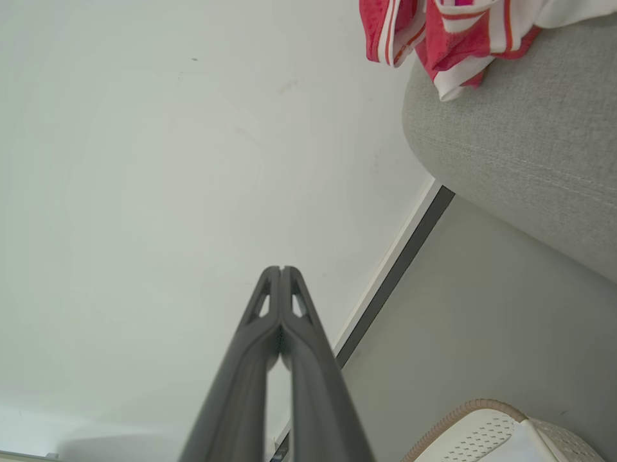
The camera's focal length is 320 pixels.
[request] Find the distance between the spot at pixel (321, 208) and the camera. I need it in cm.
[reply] 69.1cm
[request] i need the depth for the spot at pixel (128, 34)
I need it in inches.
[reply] 19.6in
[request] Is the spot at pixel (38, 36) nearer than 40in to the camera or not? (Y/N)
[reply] Y
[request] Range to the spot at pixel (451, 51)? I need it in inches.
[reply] 8.3in
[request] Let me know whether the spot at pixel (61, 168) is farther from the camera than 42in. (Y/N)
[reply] N
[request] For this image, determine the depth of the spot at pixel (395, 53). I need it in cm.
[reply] 26.3cm
